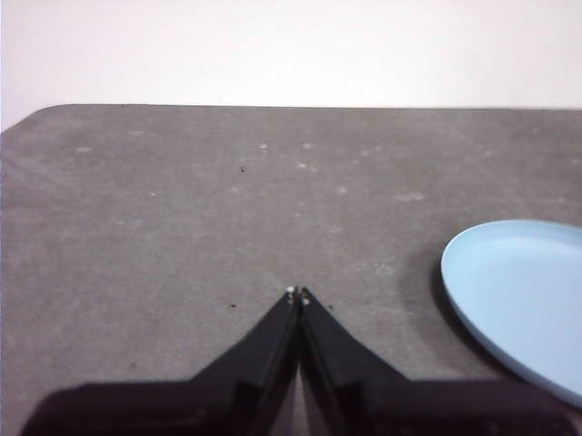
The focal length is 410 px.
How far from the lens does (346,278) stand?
34.4cm

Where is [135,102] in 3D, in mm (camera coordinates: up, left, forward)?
(211, 293, 750)

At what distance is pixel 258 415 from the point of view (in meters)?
0.071

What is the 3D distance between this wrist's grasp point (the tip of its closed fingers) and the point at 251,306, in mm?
184

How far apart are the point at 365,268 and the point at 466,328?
3.63 inches

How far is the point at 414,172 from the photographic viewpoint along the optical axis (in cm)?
54.1

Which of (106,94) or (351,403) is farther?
(106,94)

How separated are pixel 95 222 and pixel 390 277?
281 mm

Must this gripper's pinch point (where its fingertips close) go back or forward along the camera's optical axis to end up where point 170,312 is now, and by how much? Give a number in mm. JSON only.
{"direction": "forward", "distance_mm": 167}

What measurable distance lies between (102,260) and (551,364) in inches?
13.57

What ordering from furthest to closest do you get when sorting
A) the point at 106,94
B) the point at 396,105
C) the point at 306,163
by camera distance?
the point at 396,105 > the point at 106,94 > the point at 306,163

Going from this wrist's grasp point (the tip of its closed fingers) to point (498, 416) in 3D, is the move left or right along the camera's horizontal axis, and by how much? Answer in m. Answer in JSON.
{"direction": "right", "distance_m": 0.025}

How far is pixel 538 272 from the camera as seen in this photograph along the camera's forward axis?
353 mm

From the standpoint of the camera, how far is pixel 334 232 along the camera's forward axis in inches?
15.96

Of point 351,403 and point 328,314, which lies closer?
point 351,403

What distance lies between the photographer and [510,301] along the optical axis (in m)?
0.321

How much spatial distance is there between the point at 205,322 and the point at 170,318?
0.085 feet

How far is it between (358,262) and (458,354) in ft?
0.374

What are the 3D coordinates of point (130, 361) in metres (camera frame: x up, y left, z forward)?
(-0.090, 0.106, 0.262)

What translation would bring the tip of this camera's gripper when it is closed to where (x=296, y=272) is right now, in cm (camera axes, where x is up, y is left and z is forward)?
(-1.8, 0.2, 21.5)

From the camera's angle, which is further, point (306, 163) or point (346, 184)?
point (306, 163)

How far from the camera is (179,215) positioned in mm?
418

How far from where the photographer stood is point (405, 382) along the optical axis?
0.058 meters

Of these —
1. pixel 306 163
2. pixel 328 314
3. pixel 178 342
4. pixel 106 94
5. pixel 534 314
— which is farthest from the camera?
pixel 106 94

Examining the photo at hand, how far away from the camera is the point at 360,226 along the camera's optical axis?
0.417 meters

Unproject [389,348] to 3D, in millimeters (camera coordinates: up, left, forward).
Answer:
(-88, -62, 281)

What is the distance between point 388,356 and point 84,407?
247 millimetres
